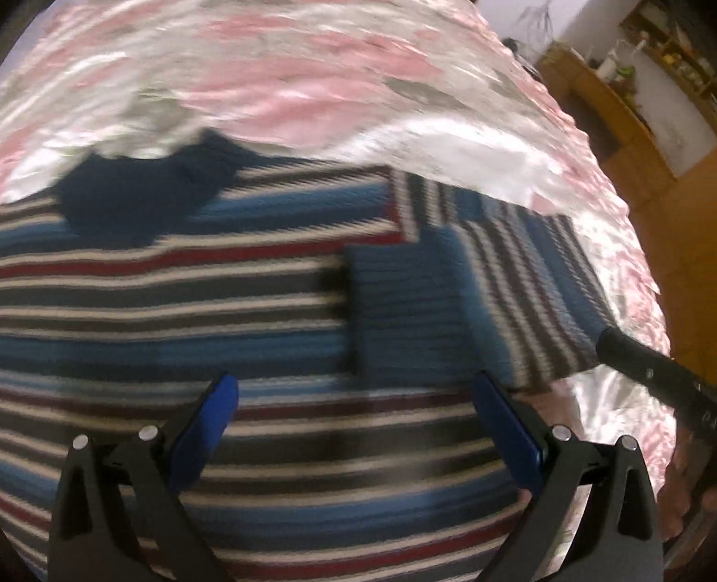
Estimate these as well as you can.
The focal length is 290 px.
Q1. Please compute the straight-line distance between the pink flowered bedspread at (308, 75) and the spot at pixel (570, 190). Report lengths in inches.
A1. My estimate is 14.9 in.

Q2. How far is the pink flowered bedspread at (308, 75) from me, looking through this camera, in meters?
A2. Somewhere near 0.254 m.

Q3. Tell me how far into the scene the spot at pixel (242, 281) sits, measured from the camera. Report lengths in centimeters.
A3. The camera is 15.7 cm from the spot at pixel (242, 281).

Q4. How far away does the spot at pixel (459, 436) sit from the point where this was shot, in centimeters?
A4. That's 14.6 cm.

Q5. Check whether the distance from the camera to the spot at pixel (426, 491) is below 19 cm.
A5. yes

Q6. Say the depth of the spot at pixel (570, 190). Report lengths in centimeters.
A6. Close to 30.6 cm.

